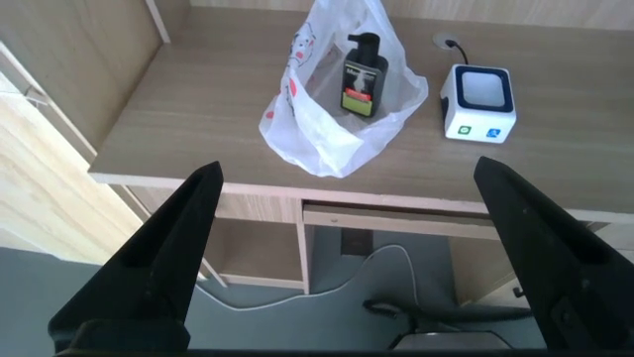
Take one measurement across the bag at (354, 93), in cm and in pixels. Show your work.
Real size ~ 18.4 cm
Endpoints: (289, 54), (403, 123)
Apparent size = sqrt((403 - 289)**2 + (123 - 54)**2) = 133 px
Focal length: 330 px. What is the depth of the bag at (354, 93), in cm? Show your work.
Distance from the camera = focal length * real size / apparent size = 330 * 18.4 / 133 = 45.7 cm
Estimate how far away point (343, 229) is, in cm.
120.4
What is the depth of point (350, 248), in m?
1.163
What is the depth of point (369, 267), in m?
1.125
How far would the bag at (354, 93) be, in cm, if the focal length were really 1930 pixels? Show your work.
Distance from the camera = focal length * real size / apparent size = 1930 * 18.4 / 133 = 267.0 cm
